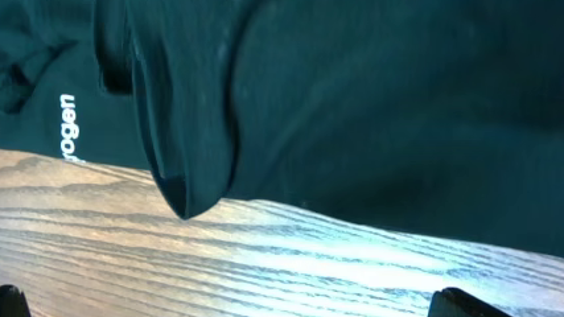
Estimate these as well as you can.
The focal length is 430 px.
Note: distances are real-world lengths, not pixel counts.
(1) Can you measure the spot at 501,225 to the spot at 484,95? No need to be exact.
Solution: About 2 inches, straight-line.
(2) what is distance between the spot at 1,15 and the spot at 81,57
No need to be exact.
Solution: ~2 inches
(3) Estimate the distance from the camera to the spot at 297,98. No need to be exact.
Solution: I'd say 8 inches.
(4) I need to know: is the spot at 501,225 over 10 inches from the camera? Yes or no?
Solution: No.
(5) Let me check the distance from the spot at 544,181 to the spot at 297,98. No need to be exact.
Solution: That's roughly 4 inches.
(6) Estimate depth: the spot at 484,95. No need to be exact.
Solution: Estimated at 7 inches.
